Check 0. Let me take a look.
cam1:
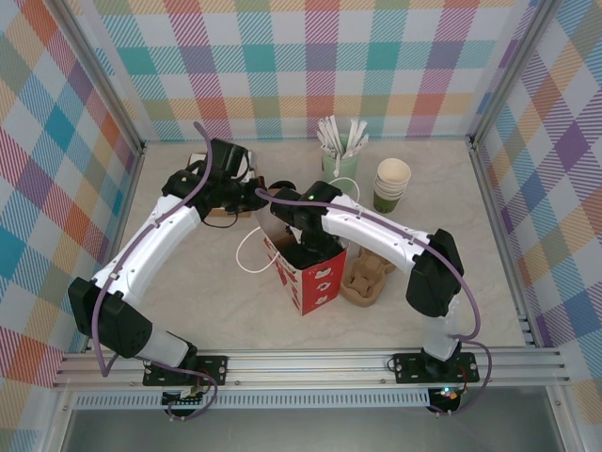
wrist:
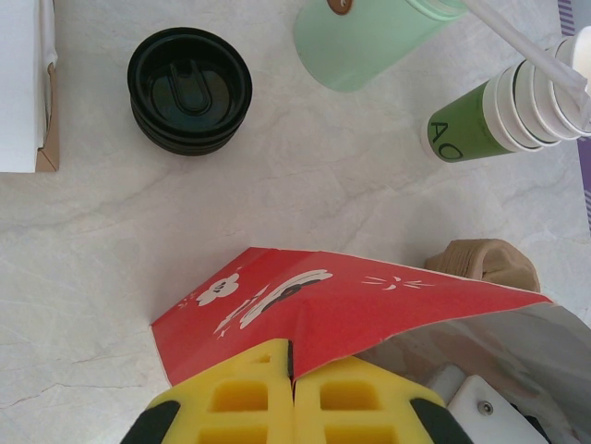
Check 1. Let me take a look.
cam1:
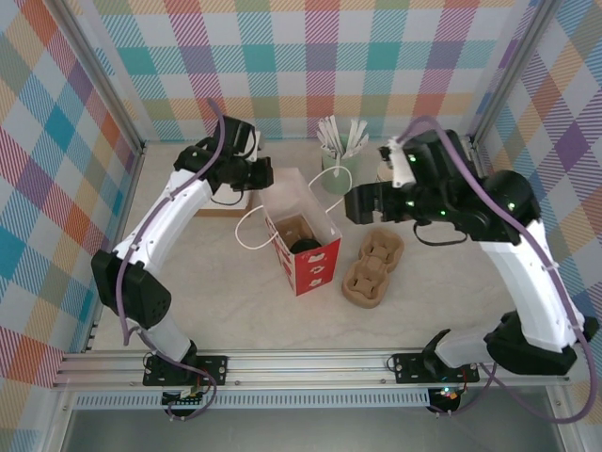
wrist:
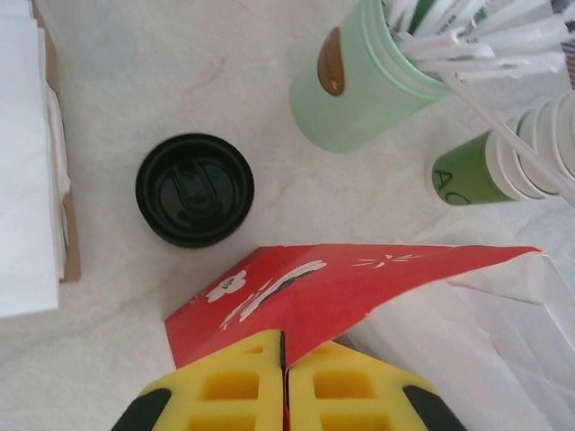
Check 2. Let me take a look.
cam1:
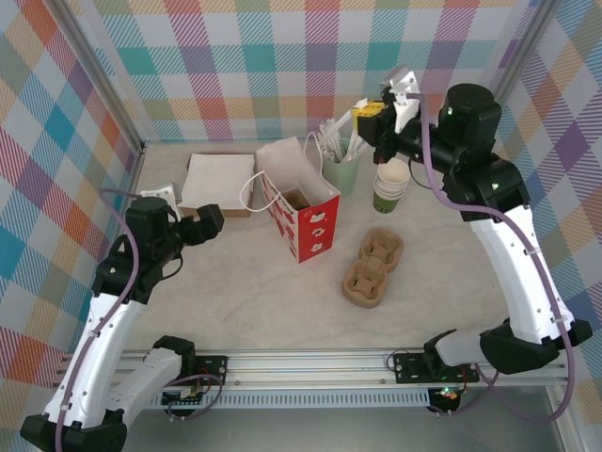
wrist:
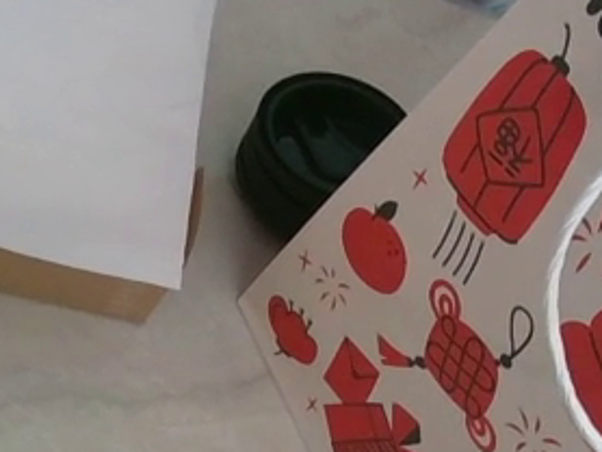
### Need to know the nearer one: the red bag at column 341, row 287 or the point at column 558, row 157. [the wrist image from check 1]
The nearer to the camera, of the red bag at column 341, row 287 and the point at column 558, row 157, is the red bag at column 341, row 287.

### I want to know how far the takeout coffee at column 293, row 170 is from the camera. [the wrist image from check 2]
The takeout coffee at column 293, row 170 sits 42.4 cm from the camera.

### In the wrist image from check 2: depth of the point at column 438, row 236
The image puts the point at column 438, row 236 at a depth of 31.3 cm.

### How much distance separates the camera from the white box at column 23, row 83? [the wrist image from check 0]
Seen from the camera, the white box at column 23, row 83 lies at a depth of 21.7 cm.

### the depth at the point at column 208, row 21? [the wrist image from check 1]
The estimated depth of the point at column 208, row 21 from the camera is 35.7 cm.

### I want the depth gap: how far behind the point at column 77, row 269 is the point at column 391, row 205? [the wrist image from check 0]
The additional distance from the camera to the point at column 391, row 205, beyond the point at column 77, row 269, is 13.4 cm.

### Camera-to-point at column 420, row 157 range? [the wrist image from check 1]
The distance between the lens and the point at column 420, row 157 is 43.2 cm.

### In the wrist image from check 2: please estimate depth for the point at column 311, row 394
The point at column 311, row 394 is at a depth of 40.4 cm.

